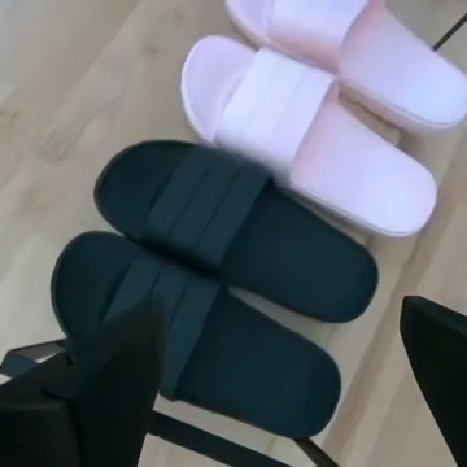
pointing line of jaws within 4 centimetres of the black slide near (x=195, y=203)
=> no
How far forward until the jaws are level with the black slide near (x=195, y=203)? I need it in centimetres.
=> 21.7 centimetres or so.
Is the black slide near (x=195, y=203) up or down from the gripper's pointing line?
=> It's down.
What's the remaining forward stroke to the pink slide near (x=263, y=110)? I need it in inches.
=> Roughly 10.1 inches ahead of the tips.
